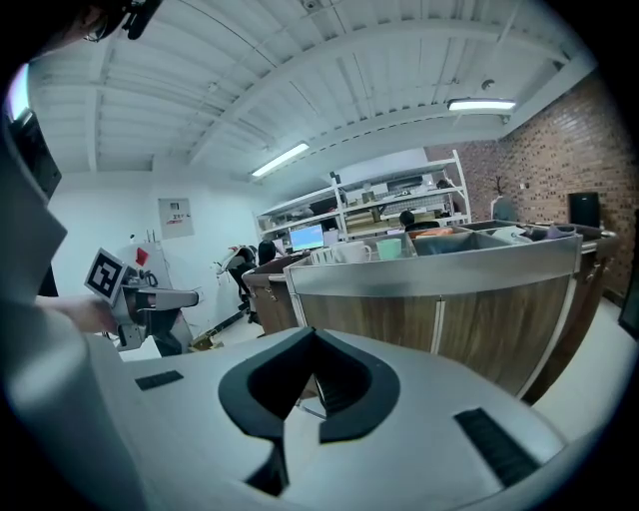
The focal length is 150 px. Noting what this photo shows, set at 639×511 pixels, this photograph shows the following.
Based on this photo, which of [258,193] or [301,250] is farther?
[258,193]

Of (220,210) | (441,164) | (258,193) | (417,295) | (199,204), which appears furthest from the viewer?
(258,193)

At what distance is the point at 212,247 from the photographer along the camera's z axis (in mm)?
2189

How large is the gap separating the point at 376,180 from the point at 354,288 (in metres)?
2.478

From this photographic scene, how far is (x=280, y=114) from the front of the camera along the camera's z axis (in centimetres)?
161.5

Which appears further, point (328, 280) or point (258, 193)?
point (258, 193)

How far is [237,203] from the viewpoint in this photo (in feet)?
9.470

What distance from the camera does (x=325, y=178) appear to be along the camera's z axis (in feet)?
11.948

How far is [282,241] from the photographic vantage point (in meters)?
2.753

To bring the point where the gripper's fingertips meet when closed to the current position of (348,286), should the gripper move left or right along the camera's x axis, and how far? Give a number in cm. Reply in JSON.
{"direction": "right", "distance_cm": 8.2}

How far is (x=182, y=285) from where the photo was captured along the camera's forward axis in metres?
1.670

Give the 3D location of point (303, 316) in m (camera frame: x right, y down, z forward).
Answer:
(-0.037, 0.192, 0.430)

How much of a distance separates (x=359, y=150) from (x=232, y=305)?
3.789m

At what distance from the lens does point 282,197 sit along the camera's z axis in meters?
4.283

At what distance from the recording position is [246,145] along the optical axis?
2108mm

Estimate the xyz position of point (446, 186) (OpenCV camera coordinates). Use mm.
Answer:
(2052, -1040, 1797)

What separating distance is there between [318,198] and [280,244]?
3.728 ft

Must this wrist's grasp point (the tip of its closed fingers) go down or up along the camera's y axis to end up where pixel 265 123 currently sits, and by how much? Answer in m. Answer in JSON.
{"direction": "up", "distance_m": 1.924}

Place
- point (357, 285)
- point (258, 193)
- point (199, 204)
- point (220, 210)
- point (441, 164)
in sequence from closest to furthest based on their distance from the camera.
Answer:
point (357, 285)
point (441, 164)
point (199, 204)
point (220, 210)
point (258, 193)

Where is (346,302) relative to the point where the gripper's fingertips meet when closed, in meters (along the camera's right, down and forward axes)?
(0.082, 0.066, 0.235)

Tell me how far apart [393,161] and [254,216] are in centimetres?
431.5

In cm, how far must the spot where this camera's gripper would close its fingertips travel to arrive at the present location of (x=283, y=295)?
41.3

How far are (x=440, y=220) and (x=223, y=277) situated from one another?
3.518 metres

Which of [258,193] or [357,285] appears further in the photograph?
[258,193]

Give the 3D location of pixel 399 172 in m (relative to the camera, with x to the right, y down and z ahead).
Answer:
(1.274, -1.215, 1.941)

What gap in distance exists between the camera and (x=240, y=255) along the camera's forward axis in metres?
1.301

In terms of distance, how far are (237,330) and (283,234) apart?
2.413m
